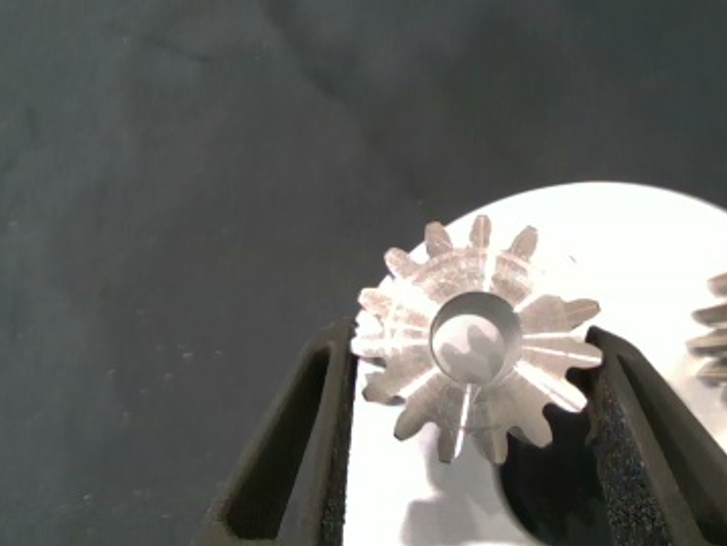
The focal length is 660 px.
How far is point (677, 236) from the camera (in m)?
0.168
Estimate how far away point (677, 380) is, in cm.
16.5
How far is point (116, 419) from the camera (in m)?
0.175
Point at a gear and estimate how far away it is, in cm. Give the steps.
Position in the image: (476, 348)
Edge pixels: (395, 250), (552, 436)
Size in the image = sqrt((552 - 395)^2 + (436 - 250)^2) = 243 px
Real size ≈ 4.0 cm
Distance from the camera = focal length * real size / size in the image = 660 * 4.0 / 243 = 10.9 cm
